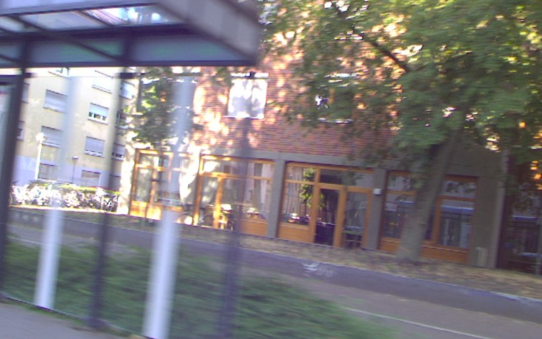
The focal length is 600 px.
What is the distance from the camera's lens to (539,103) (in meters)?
14.8

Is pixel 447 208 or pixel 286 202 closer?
pixel 447 208

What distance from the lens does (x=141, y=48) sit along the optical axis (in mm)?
5126

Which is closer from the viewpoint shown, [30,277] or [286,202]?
[30,277]

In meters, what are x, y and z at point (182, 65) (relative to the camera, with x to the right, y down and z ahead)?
(-0.72, -0.82, 4.92)

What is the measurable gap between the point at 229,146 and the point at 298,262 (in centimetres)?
1253

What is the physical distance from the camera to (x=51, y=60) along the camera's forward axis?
5.62 m

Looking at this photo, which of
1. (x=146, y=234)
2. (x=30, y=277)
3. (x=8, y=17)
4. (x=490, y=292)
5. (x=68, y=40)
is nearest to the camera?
(x=8, y=17)

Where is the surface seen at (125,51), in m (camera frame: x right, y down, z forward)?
(-1.25, -0.97, 5.11)

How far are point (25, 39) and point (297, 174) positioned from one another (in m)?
18.4

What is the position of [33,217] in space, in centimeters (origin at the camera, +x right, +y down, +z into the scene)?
(-670, 130, 1627)

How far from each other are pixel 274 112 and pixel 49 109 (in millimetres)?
27884

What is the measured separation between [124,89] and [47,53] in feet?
3.67

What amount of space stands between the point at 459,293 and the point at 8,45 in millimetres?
8801

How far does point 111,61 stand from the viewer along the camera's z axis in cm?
498

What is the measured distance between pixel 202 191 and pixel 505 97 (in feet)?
53.1

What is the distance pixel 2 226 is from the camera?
5578 millimetres

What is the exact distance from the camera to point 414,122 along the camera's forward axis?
1317 cm

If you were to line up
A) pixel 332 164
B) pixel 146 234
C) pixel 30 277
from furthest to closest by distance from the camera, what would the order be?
1. pixel 332 164
2. pixel 146 234
3. pixel 30 277

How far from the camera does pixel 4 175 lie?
18.5ft

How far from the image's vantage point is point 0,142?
582 centimetres

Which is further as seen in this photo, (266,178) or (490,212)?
(266,178)

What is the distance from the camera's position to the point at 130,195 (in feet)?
87.8
